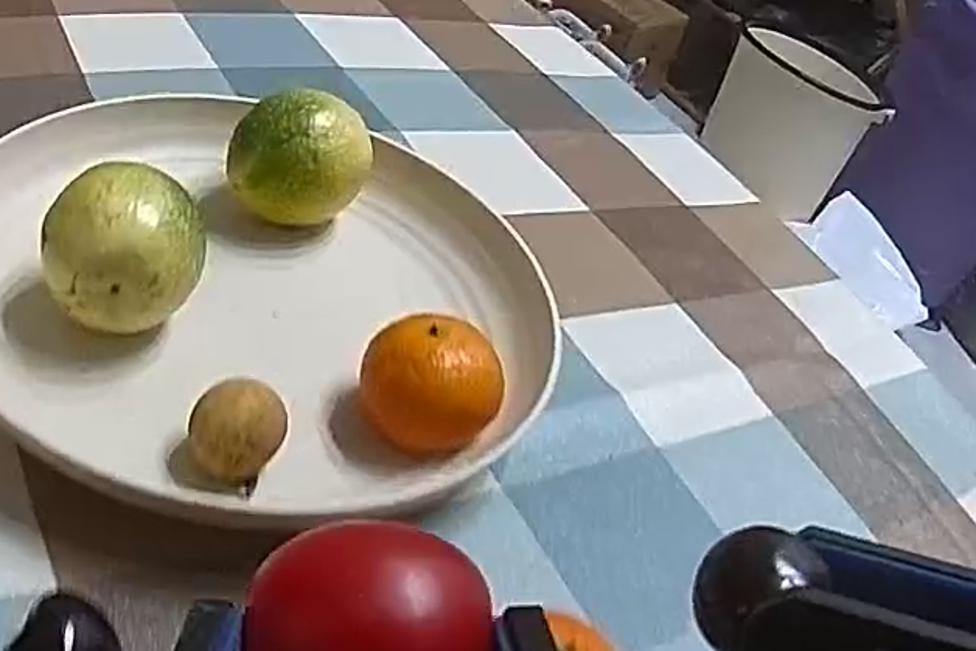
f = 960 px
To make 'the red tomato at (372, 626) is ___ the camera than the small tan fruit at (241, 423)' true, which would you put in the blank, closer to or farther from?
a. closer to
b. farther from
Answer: a. closer to
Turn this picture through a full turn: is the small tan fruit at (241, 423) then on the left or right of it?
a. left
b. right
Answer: a. left
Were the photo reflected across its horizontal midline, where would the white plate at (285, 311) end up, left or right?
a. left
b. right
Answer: a. left
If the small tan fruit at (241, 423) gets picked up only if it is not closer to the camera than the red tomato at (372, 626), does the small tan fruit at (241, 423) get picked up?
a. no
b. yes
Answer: b. yes
